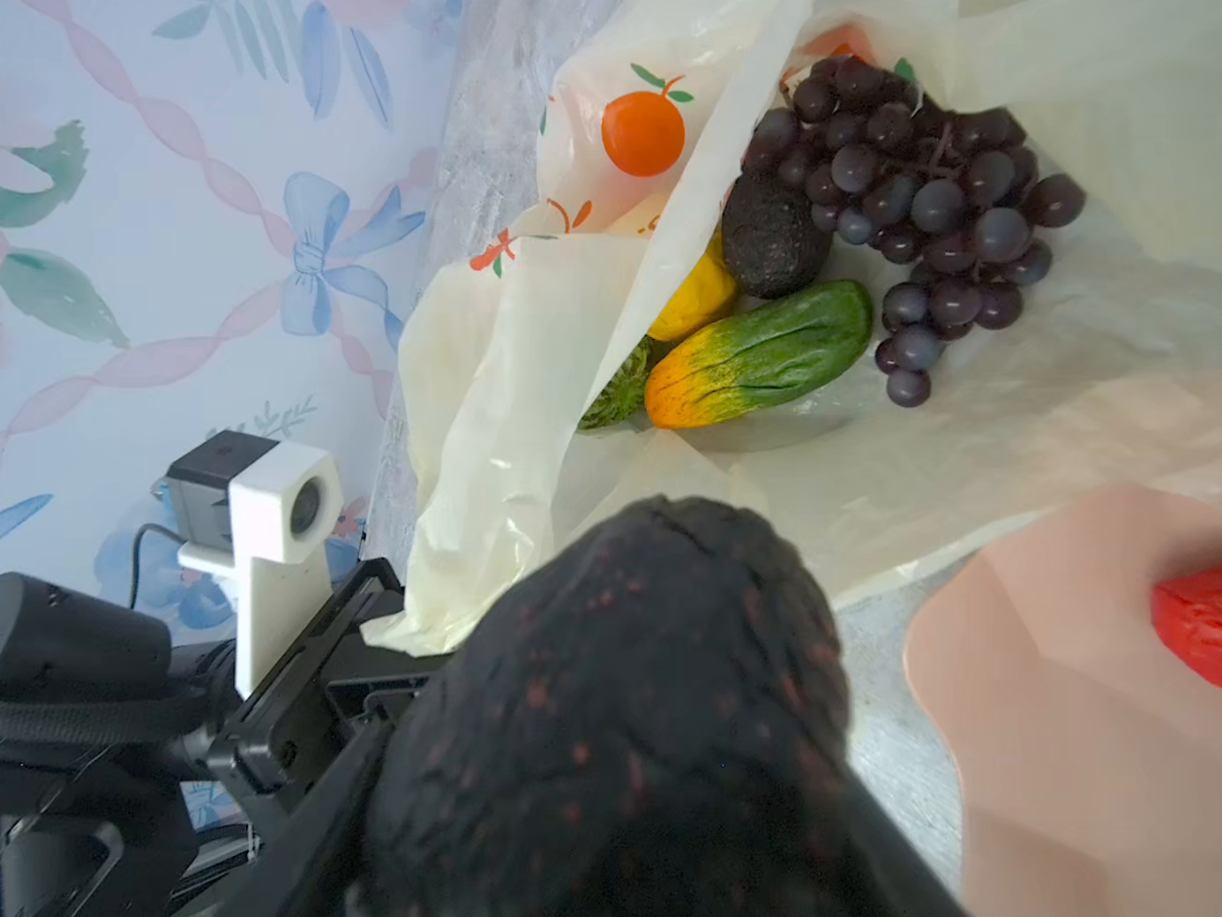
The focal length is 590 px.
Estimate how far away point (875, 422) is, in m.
0.289
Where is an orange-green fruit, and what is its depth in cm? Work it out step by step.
Location: (760, 356)
Endpoints: (645, 399), (872, 318)
Apparent size = sqrt((872 - 645)**2 + (399 - 318)**2) = 241 px
Real size ~ 12.0 cm
Distance from the camera = focal length * real size / apparent size = 590 * 12.0 / 241 = 29.4 cm
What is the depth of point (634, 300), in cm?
17.9
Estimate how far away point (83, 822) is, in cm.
24.0
